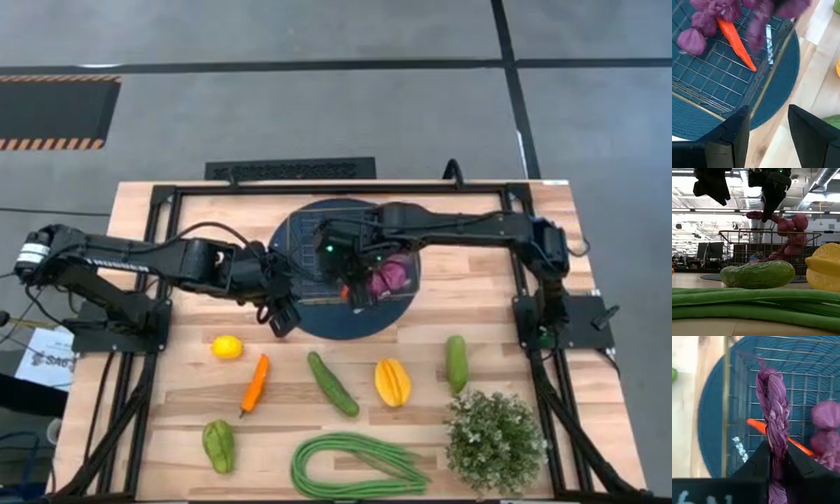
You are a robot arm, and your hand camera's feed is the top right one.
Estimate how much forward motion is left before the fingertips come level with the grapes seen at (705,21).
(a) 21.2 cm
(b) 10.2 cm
a
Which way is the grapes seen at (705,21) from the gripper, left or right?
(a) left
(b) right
a
